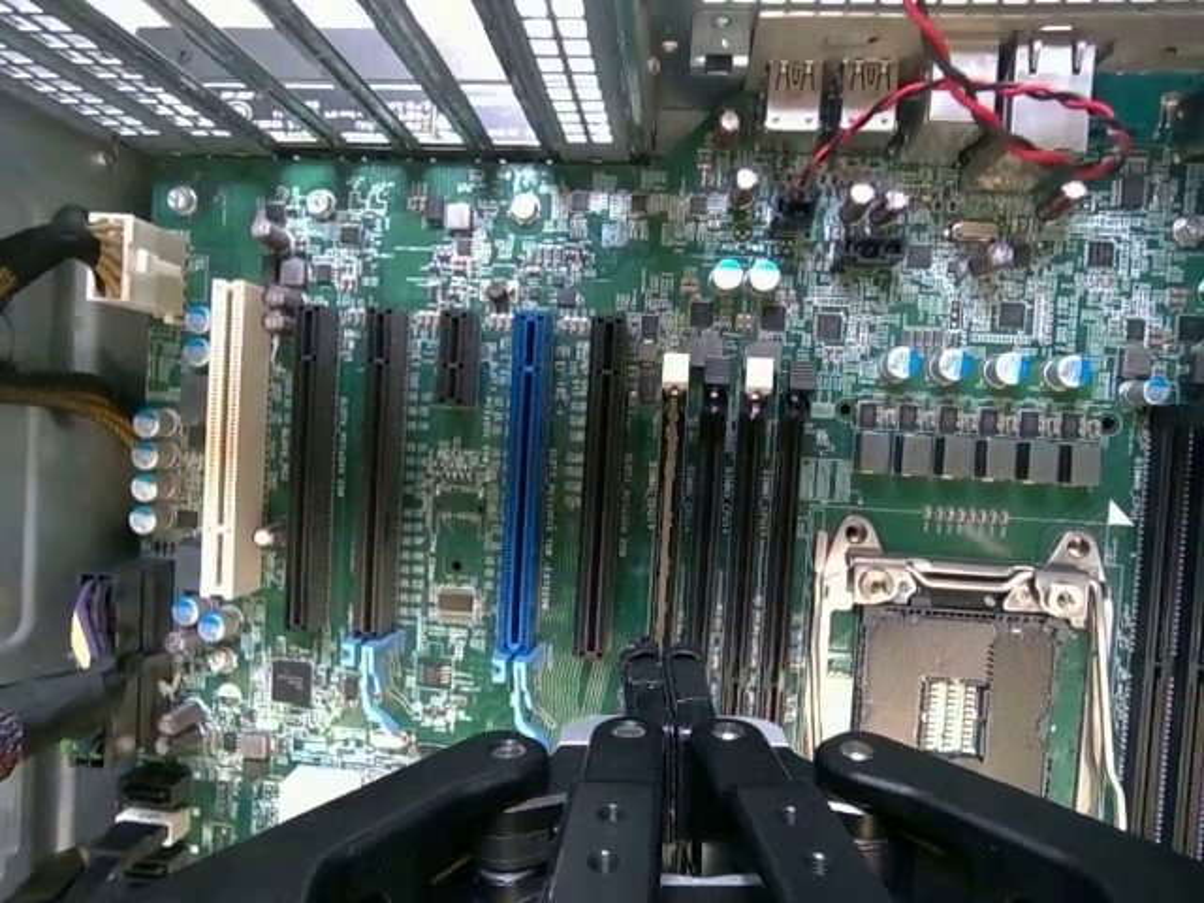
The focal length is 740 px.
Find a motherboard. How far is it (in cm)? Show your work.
Location: (491, 424)
Opposite edges: (136, 481), (1150, 448)
Size in the image = √((1150 − 136)² + (481 − 448)²) = 1015 px
Real size ≈ 27.1 cm
Distance from the camera = focal length × real size ÷ size in the image = 740 × 27.1 ÷ 1015 = 19.8 cm
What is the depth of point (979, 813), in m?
0.09
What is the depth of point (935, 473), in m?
0.19
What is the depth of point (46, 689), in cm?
15.1
